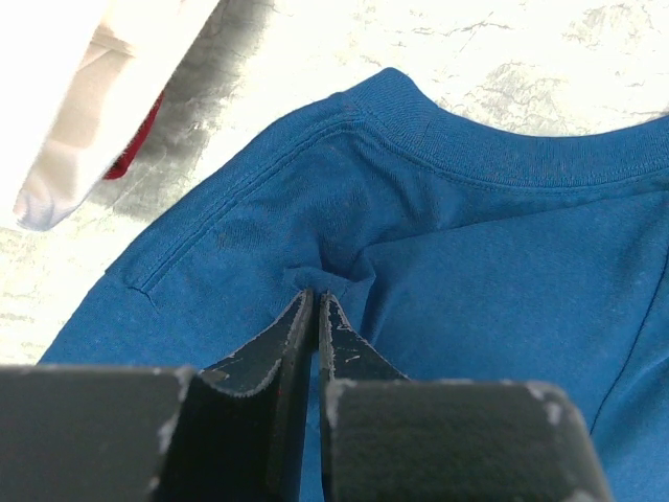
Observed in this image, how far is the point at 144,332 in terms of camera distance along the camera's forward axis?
0.176 metres

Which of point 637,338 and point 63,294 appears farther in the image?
point 637,338

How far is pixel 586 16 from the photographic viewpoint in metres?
0.178

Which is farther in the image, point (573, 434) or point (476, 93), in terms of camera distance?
point (476, 93)

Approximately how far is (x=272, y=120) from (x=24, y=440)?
157 millimetres

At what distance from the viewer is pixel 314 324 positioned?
11.0 cm

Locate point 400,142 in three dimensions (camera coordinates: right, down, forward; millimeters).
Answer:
(28, -46, 170)

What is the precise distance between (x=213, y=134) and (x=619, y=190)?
0.602ft

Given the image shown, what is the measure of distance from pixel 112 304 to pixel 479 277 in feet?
0.528

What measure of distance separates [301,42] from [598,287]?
174 mm

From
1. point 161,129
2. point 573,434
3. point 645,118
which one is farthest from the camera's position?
point 645,118

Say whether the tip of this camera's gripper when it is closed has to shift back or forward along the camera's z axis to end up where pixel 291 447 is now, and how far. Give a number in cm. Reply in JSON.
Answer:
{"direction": "back", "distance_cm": 7.6}

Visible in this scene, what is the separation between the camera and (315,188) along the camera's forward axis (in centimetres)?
16.8

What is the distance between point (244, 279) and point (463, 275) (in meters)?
0.097

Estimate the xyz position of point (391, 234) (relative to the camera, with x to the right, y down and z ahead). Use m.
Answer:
(0.026, -0.008, 0.179)

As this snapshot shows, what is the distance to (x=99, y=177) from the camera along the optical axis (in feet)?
0.384

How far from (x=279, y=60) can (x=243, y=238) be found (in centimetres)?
7.5

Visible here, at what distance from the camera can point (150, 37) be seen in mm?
109

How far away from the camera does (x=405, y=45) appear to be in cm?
17.2

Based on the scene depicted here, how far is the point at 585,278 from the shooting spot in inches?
7.50

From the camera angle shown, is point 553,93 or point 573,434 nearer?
point 573,434

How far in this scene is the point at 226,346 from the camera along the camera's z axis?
180 millimetres

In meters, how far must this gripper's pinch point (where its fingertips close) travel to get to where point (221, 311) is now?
0.051

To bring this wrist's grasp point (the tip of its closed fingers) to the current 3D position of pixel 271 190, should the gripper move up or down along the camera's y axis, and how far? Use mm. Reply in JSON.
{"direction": "up", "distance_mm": 44}

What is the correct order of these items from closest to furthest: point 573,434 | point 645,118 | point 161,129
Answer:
point 573,434 < point 161,129 < point 645,118

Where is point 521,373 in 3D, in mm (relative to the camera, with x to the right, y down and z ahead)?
(90, 57, 194)

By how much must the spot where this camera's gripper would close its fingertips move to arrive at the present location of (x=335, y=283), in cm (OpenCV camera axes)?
(0.7, -0.5, 2.1)
